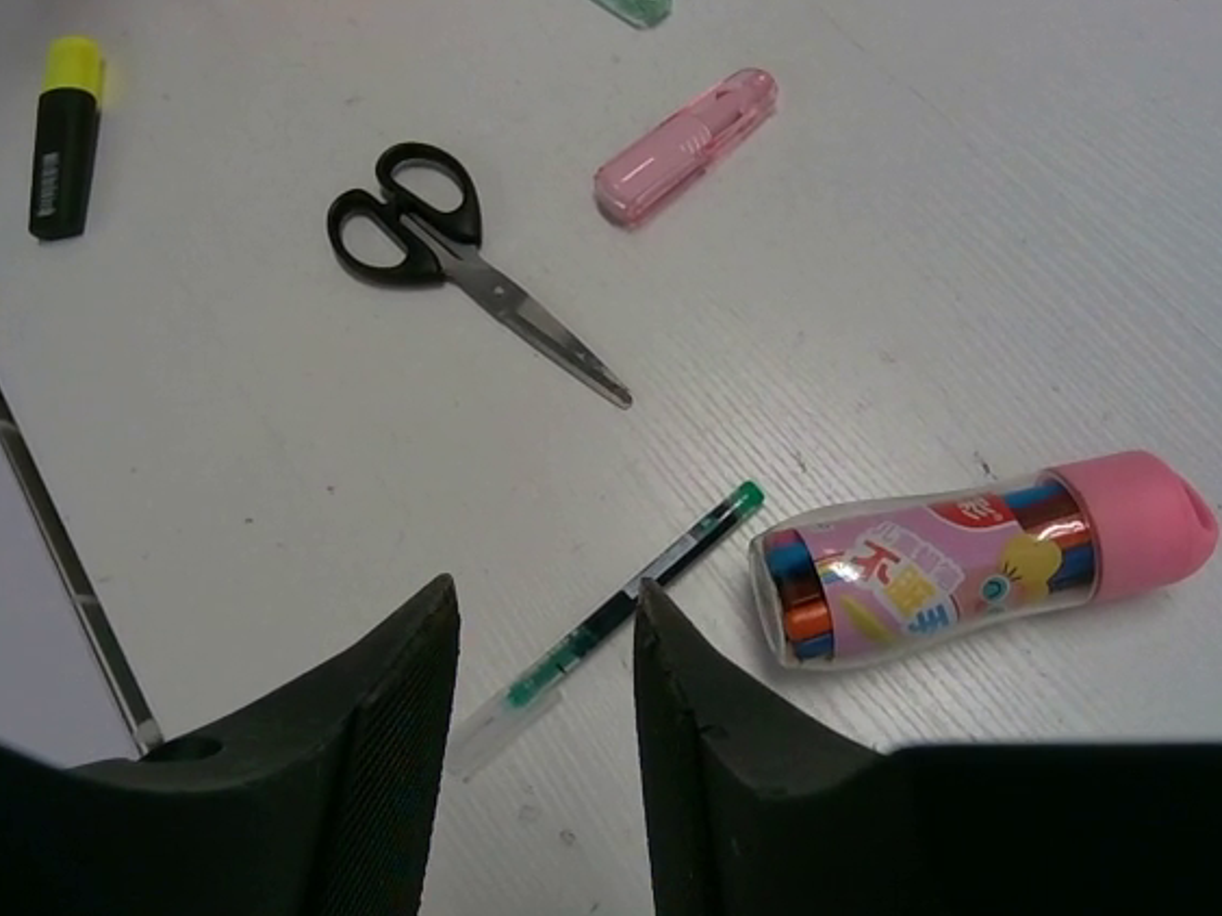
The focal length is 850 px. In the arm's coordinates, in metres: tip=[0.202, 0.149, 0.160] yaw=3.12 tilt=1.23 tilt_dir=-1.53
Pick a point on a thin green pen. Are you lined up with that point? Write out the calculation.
Thin green pen: at (532, 691)
Going straight down, the gripper lands at: (632, 696)
Error right in the image: about -0.035 m
Error up in the image: about 0.002 m
Image right, in the arm's axes = (cos(yaw), sin(yaw)) = (cos(3.12), sin(3.12)) = (-1.000, 0.022)
Image up, in the arm's axes = (-sin(yaw), cos(yaw)) = (-0.022, -1.000)
Move = error right * image right + error up * image up = -0.035 * (-1.000, 0.022) + 0.002 * (-0.022, -1.000) = (0.035, -0.003) m
Target = tip + move = (0.202, 0.149) + (0.035, -0.003) = (0.237, 0.146) m
Length of the move = sqrt(0.035^2 + (-0.003)^2) = 0.035 m
Lined up (within 0.02 m)? 0.035 >= 0.02, so no
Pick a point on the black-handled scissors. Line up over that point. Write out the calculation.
Black-handled scissors: at (441, 242)
Going straight down, the gripper lands at: (632, 696)
Error right in the image: about -0.077 m
Error up in the image: about 0.185 m
Image right, in the arm's axes = (cos(yaw), sin(yaw)) = (cos(3.12), sin(3.12)) = (-1.000, 0.022)
Image up, in the arm's axes = (-sin(yaw), cos(yaw)) = (-0.022, -1.000)
Move = error right * image right + error up * image up = -0.077 * (-1.000, 0.022) + 0.185 * (-0.022, -1.000) = (0.073, -0.187) m
Target = tip + move = (0.202, 0.149) + (0.073, -0.187) = (0.275, -0.038) m
Length of the move = sqrt(0.073^2 + (-0.187)^2) = 0.201 m
Lined up before moving (within 0.02 m)? 0.201 >= 0.02, so no
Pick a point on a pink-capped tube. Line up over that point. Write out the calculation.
Pink-capped tube: at (663, 163)
Going straight down, the gripper lands at: (632, 696)
Error right in the image: about 0.017 m
Error up in the image: about 0.206 m
Image right, in the arm's axes = (cos(yaw), sin(yaw)) = (cos(3.12), sin(3.12)) = (-1.000, 0.022)
Image up, in the arm's axes = (-sin(yaw), cos(yaw)) = (-0.022, -1.000)
Move = error right * image right + error up * image up = 0.017 * (-1.000, 0.022) + 0.206 * (-0.022, -1.000) = (-0.022, -0.206) m
Target = tip + move = (0.202, 0.149) + (-0.022, -0.206) = (0.180, -0.057) m
Length of the move = sqrt((-0.022)^2 + (-0.206)^2) = 0.207 m
Lined up before moving (within 0.02 m)? 0.207 >= 0.02, so no
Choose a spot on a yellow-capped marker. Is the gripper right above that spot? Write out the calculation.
Yellow-capped marker: at (70, 98)
Going straight down, the gripper lands at: (632, 696)
Error right in the image: about -0.265 m
Error up in the image: about 0.281 m
Image right, in the arm's axes = (cos(yaw), sin(yaw)) = (cos(3.12), sin(3.12)) = (-1.000, 0.022)
Image up, in the arm's axes = (-sin(yaw), cos(yaw)) = (-0.022, -1.000)
Move = error right * image right + error up * image up = -0.265 * (-1.000, 0.022) + 0.281 * (-0.022, -1.000) = (0.259, -0.287) m
Target = tip + move = (0.202, 0.149) + (0.259, -0.287) = (0.461, -0.138) m
Length of the move = sqrt(0.259^2 + (-0.287)^2) = 0.387 m
Lined up (within 0.02 m)? 0.387 >= 0.02, so no
